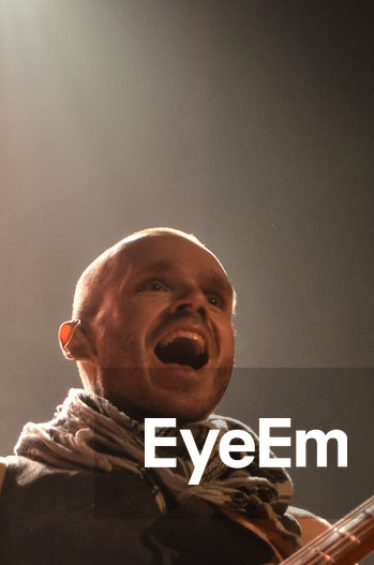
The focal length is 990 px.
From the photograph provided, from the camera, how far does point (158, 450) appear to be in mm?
2107

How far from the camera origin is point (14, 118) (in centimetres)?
404

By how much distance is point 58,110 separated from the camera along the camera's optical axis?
407cm

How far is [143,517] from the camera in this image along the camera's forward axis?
1906 mm

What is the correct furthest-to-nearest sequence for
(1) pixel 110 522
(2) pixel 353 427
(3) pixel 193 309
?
(2) pixel 353 427 > (3) pixel 193 309 > (1) pixel 110 522

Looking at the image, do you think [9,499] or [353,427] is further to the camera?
[353,427]

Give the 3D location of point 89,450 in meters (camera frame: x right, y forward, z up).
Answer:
(-0.20, 2.01, -0.34)

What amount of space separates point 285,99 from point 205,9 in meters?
0.45

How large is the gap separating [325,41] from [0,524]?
2.65 metres

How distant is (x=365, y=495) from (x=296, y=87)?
1616mm

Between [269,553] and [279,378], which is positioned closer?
[269,553]

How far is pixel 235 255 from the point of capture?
4.06m

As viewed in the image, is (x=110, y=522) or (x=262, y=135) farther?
(x=262, y=135)

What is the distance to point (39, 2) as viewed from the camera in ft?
13.2

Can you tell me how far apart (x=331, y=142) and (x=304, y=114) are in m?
0.15

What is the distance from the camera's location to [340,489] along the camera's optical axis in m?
3.58

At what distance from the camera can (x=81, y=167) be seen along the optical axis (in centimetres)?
409

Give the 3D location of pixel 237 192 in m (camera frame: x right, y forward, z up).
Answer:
(0.20, 4.07, 0.35)

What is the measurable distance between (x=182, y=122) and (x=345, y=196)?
0.71m

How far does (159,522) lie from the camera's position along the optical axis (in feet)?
6.26

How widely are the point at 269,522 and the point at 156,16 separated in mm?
2542

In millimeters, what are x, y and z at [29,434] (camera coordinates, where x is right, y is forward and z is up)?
(-338, 2121, -325)

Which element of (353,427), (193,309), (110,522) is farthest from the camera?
(353,427)
